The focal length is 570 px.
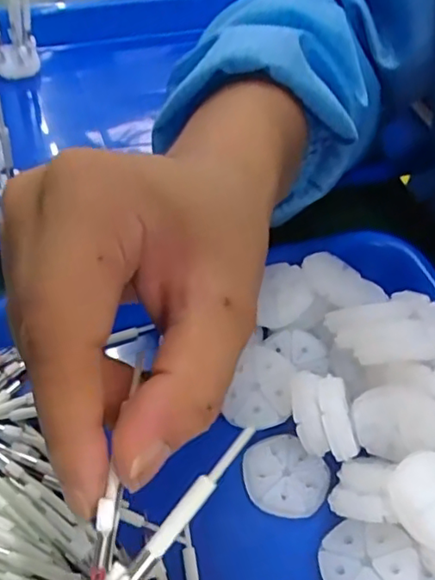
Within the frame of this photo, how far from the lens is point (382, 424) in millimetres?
253

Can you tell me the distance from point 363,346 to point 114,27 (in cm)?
36.5

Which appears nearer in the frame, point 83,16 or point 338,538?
point 338,538

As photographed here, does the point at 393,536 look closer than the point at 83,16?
Yes

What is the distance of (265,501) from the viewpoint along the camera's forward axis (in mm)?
249

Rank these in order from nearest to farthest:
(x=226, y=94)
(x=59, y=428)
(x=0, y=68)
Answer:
(x=59, y=428) < (x=226, y=94) < (x=0, y=68)

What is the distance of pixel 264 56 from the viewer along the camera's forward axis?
27.7 centimetres

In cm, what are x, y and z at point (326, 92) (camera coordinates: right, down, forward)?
(4.9, -8.9, 28.5)

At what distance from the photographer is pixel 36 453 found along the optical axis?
0.809 feet

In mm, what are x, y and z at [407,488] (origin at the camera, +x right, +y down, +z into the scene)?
(75, 80, 228)

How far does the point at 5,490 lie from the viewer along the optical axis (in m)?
0.229

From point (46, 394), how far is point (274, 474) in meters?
0.150

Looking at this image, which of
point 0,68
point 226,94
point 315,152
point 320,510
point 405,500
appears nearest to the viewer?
point 405,500

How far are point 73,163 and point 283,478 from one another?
0.562ft

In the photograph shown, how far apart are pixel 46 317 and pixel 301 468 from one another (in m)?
0.166

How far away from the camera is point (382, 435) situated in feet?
0.835

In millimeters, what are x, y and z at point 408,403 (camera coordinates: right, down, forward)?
(79, 48, 244)

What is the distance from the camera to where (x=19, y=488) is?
0.230 m

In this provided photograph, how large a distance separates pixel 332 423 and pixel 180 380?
12.7cm

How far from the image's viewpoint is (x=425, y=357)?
247 millimetres

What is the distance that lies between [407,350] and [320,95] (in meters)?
0.125

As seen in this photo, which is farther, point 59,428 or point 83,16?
point 83,16

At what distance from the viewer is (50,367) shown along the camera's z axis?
13.7 cm
